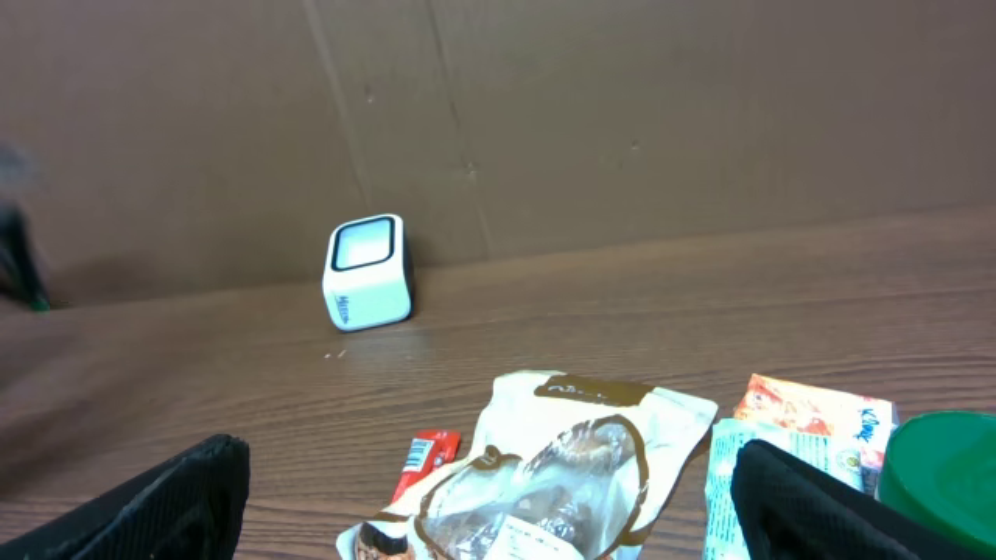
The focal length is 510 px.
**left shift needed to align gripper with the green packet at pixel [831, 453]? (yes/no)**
No

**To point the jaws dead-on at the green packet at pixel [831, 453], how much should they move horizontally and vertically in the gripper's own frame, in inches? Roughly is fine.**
Shift 7 inches to the right and 5 inches down.

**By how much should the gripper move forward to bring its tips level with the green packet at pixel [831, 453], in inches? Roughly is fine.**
It's 5 inches.

